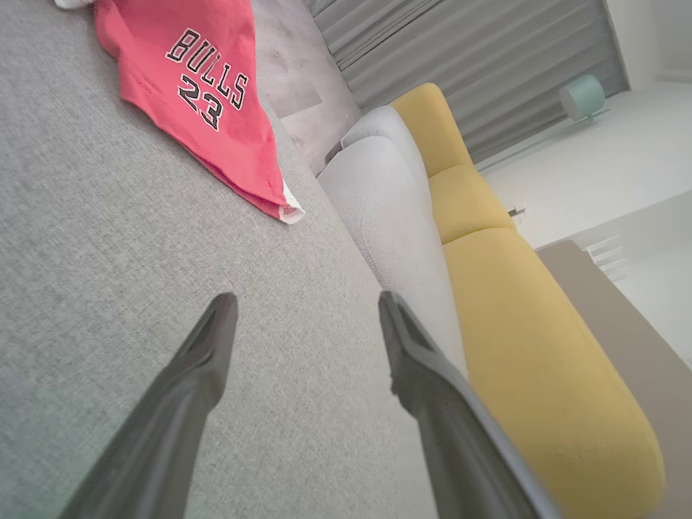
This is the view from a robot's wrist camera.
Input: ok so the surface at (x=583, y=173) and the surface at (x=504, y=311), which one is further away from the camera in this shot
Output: The surface at (x=583, y=173).
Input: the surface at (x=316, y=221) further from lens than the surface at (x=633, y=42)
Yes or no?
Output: No.
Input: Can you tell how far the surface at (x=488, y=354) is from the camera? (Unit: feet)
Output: 3.4ft.
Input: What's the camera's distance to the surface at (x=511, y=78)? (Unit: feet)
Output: 10.9ft.
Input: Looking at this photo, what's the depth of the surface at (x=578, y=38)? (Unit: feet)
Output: 10.3ft.
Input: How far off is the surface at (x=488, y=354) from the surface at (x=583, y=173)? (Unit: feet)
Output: 6.3ft.
